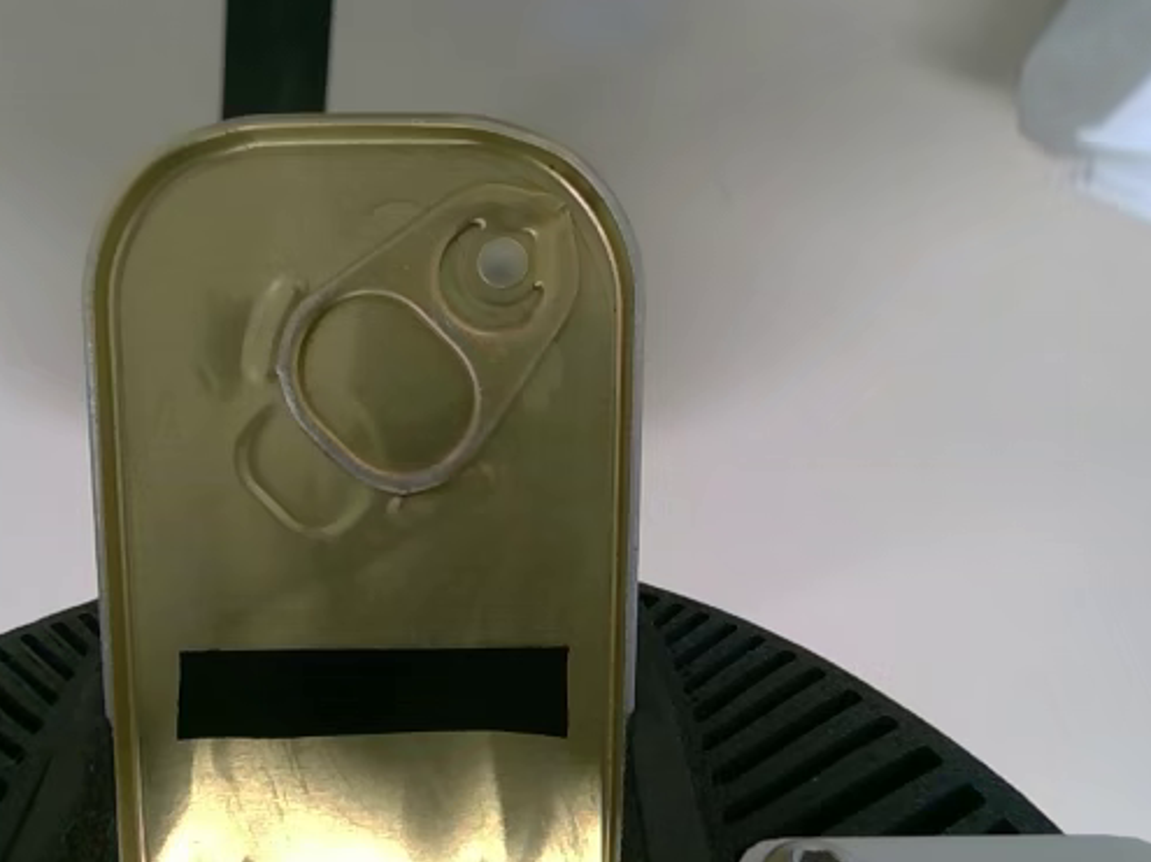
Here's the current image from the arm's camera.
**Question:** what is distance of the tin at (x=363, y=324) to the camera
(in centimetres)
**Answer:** 8.8 centimetres.

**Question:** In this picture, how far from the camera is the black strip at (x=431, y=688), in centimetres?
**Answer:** 9.2 centimetres.

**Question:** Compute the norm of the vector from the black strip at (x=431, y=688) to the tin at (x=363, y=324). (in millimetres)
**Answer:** 37 millimetres.

